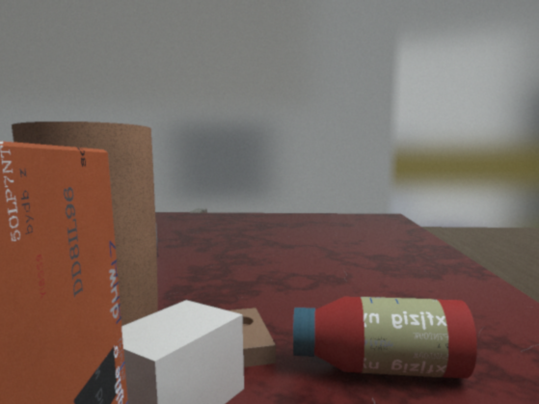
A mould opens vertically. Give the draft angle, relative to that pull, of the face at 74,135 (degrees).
0
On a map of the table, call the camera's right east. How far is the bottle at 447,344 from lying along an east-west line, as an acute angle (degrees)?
7
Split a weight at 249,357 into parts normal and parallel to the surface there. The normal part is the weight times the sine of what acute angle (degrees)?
0
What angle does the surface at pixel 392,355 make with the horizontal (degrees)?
86
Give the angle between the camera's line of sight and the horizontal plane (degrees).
6
